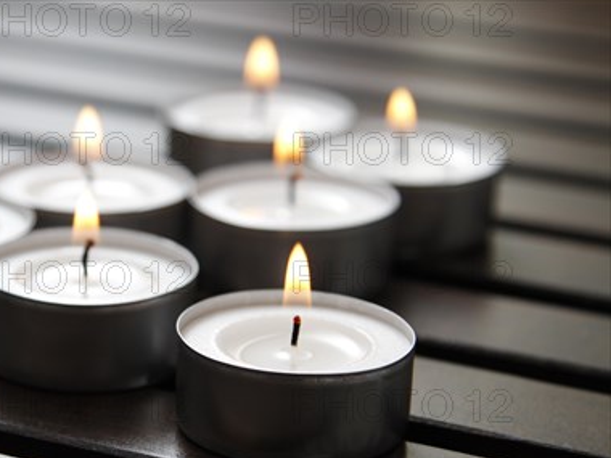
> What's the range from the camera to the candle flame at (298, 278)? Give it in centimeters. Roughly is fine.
42 cm or so.
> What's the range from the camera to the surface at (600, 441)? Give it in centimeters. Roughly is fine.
41 cm or so.
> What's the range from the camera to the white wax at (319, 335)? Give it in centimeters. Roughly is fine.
41 cm or so.
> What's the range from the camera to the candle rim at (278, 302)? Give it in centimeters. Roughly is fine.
43 cm or so.
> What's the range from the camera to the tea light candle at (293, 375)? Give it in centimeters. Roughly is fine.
39 cm or so.
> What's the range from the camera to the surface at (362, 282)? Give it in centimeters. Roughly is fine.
46 cm or so.
